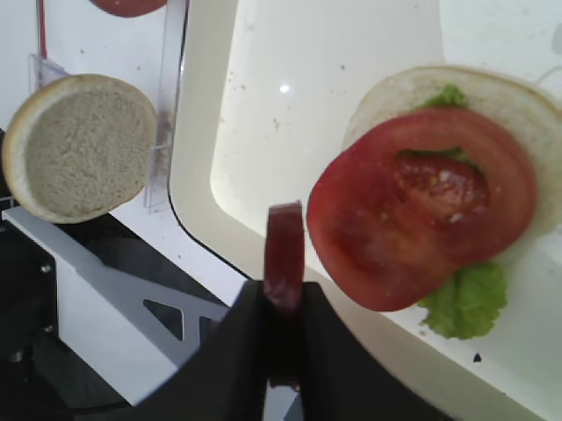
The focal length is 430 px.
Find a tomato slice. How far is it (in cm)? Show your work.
Position in the image: (399, 218)
Endpoints: (320, 258), (516, 143)
Apparent size = sqrt((516 - 320)**2 + (258 - 143)**2) = 227 px
True size ~ 8.8 cm
Depth = focal length * true size / apparent size = 430 * 8.8 / 227 = 16.7 cm
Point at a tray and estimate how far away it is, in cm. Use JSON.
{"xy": [279, 72], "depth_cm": 20.8}
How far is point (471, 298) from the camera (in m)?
0.17
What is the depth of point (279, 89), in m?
0.21
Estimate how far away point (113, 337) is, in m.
0.39
